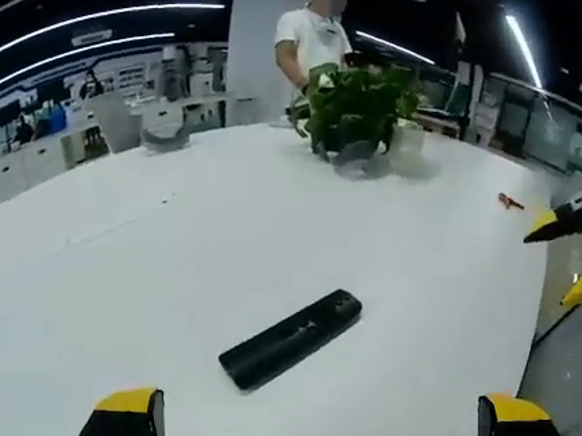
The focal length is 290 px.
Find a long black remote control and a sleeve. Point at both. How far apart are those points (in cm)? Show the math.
Long black remote control: at (265, 355), depth ≈ 22.6 cm
Sleeve: at (286, 29), depth ≈ 119.5 cm
Gap in the image plane ≈ 134.9 cm
Depth gap = 119.5 − 22.6 = 96.9 cm
Straight-line distance = √(gap in the image plane² + depth gap²) = √(134.9² + 96.9²) = 166.1 cm
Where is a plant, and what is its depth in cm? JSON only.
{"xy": [355, 103], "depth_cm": 63.6}
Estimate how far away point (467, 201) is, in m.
0.60
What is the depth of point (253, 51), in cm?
239.4
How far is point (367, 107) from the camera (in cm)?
63.9
